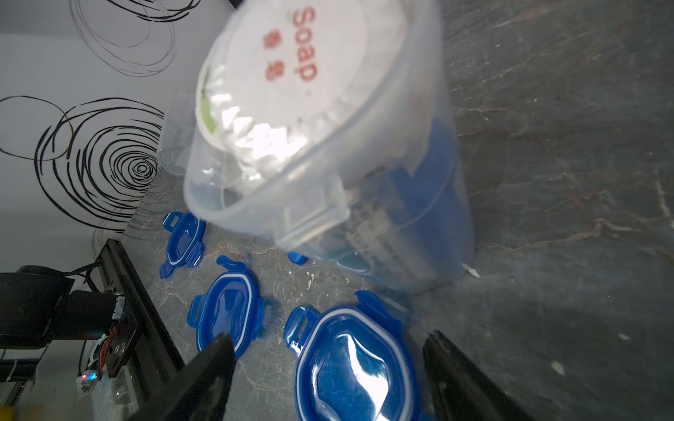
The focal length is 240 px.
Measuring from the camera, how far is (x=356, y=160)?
4.3 cm

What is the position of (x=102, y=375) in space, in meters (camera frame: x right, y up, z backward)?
(-0.320, -0.218, -0.330)

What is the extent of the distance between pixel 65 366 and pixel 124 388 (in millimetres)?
283

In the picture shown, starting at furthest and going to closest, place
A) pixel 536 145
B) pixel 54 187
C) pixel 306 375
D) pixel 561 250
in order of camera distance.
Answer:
pixel 54 187 > pixel 306 375 > pixel 536 145 > pixel 561 250

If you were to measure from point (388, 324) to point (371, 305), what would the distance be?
0.016 meters

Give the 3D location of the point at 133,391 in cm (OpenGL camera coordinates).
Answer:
(-23.7, -20.4, -28.3)

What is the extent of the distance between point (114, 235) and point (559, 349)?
83.0 cm

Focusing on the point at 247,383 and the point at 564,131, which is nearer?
the point at 564,131

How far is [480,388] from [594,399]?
0.082m

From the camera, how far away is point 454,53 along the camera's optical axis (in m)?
0.208

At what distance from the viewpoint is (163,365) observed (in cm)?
27.6

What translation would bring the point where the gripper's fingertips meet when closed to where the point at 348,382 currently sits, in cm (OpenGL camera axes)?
(1.1, -5.5, -5.8)

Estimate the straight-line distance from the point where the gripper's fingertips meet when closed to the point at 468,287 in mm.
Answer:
92

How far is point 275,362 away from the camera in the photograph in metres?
0.193

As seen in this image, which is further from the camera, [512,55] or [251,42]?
[512,55]

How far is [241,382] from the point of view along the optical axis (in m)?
0.204

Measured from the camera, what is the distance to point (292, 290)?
0.210 m

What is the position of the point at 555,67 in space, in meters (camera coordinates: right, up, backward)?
(0.150, 0.088, -0.157)

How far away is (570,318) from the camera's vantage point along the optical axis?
0.111 metres

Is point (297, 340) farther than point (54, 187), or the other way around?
point (54, 187)

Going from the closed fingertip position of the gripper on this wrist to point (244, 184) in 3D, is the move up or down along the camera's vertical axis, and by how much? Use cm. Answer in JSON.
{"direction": "up", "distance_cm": 5.6}

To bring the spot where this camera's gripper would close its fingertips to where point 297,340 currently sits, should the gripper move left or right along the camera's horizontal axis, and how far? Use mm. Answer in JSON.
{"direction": "left", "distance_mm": 26}

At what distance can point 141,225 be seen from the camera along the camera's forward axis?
0.508 m

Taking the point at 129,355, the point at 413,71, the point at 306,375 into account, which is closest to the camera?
the point at 413,71

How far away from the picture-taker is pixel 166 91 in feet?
2.082

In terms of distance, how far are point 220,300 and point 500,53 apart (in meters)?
0.334

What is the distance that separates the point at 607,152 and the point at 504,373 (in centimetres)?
12.2
